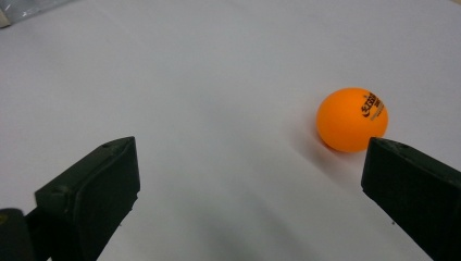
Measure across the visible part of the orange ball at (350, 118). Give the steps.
Actual size ≈ 3.7 cm
Endpoints: (323, 139), (378, 99)
Apparent size = √((378 − 323)² + (139 − 99)²) = 68 px
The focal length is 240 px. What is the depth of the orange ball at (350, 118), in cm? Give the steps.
Depth = focal length × actual size ÷ apparent size = 240 × 3.7 ÷ 68 = 13.1 cm
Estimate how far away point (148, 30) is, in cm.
20.8
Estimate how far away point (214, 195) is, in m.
0.14
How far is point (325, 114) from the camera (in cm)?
14.2
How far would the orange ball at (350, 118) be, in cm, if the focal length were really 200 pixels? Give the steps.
Depth = focal length × actual size ÷ apparent size = 200 × 3.7 ÷ 68 = 10.9 cm
